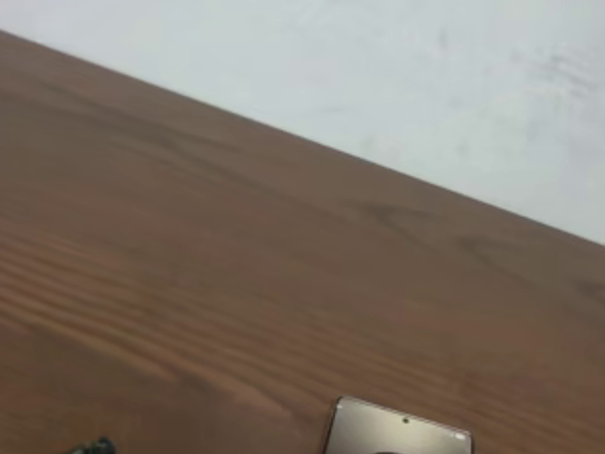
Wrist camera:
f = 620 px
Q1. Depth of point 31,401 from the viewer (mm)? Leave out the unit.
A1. 293

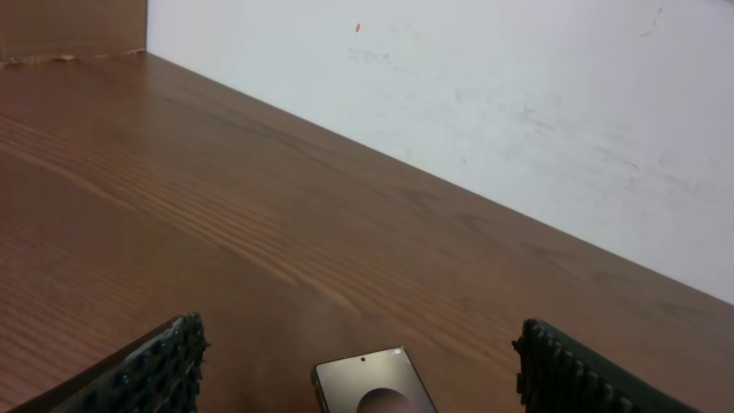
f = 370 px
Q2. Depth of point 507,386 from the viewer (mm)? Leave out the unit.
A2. 309

